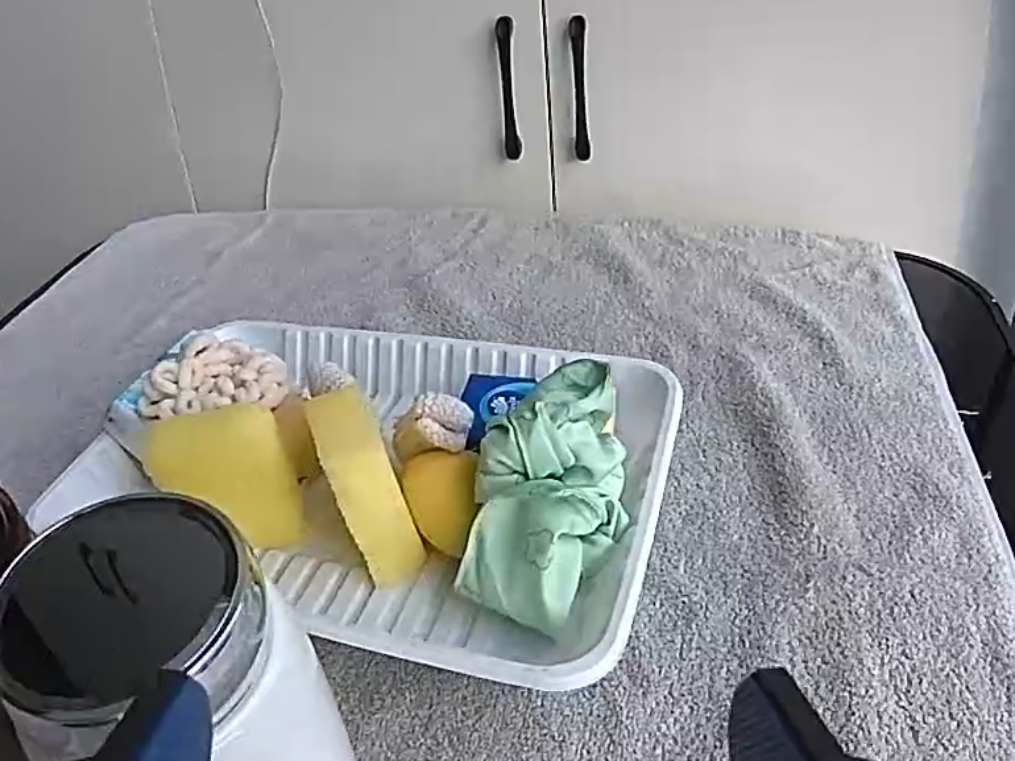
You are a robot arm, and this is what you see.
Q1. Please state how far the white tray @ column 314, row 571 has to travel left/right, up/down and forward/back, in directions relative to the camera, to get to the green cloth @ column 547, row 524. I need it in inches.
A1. right by 3.8, up by 1.0, back by 2.0

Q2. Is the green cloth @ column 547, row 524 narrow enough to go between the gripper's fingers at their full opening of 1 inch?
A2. No

